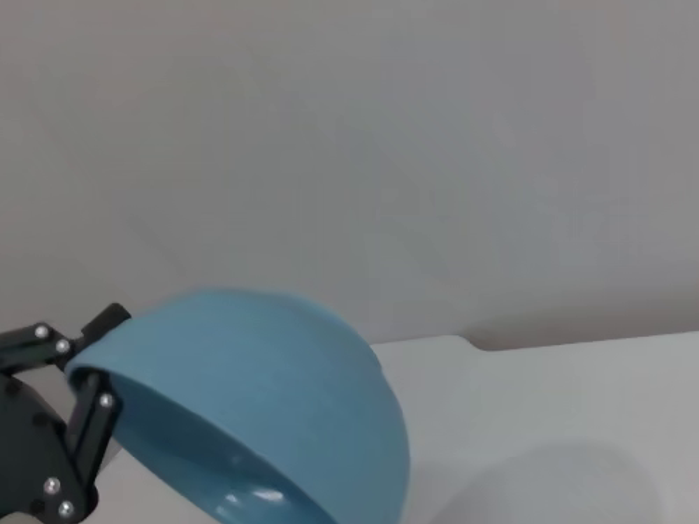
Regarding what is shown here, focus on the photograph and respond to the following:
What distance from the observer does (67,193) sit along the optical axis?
717 mm

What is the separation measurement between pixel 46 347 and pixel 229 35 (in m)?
0.26

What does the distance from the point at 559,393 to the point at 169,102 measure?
0.32 m

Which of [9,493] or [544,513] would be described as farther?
[544,513]

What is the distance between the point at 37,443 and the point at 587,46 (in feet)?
1.03

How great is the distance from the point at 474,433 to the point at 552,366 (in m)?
0.07

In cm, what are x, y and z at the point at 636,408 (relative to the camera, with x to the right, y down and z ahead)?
(15.9, 8.1, 46.4)

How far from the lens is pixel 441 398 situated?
58.1 centimetres

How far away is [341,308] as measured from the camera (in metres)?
0.66

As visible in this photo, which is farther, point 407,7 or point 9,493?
point 407,7

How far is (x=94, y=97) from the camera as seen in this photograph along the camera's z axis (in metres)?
0.62

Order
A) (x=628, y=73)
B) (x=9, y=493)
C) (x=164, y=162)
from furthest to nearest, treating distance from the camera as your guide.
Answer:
(x=164, y=162)
(x=628, y=73)
(x=9, y=493)

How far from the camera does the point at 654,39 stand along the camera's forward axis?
0.41m

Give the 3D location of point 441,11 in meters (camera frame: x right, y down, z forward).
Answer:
(0.049, -0.134, 0.450)

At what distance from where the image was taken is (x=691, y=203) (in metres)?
0.46

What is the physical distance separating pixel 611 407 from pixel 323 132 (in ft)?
0.80

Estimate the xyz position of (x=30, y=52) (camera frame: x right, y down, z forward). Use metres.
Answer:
(-0.226, -0.149, 0.618)

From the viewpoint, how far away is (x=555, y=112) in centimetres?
46.2

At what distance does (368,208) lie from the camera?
0.58m

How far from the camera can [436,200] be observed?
0.54m

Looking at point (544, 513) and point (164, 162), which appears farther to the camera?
point (164, 162)

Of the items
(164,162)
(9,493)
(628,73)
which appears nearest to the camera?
(9,493)

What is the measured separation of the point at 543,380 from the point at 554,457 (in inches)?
2.67
